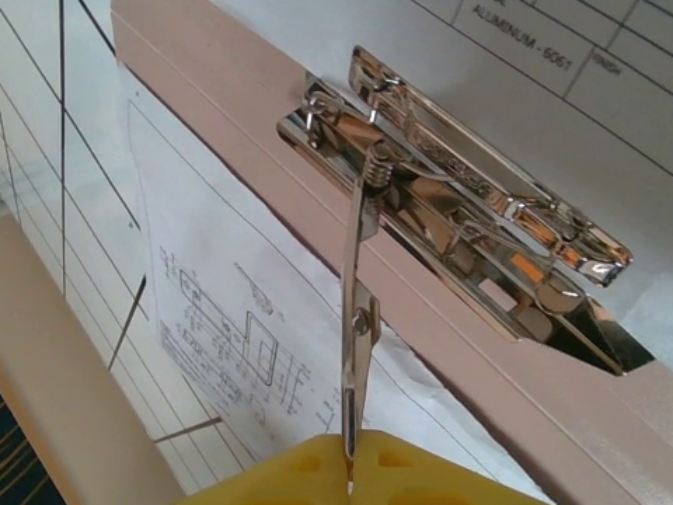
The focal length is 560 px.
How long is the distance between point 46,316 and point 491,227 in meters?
0.719

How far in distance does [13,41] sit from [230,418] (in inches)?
10.33

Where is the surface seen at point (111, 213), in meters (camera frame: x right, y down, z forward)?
(-0.137, -0.023, 0.337)

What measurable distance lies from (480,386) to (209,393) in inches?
9.78

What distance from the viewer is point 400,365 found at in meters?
0.166

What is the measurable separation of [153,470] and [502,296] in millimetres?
681

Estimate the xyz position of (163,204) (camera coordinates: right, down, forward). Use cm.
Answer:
(-8.1, -2.3, 25.8)

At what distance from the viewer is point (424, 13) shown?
10.6 centimetres

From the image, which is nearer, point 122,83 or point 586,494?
point 586,494

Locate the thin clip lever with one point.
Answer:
[351, 265]

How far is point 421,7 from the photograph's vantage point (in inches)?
4.18

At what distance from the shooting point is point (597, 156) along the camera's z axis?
3.66 inches

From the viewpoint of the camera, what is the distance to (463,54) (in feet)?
0.340

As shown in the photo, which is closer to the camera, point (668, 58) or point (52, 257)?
point (668, 58)

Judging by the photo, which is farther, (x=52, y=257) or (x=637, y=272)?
(x=52, y=257)

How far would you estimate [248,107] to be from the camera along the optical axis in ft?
0.547

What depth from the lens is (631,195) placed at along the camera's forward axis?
0.092 metres

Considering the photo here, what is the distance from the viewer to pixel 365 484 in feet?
0.233
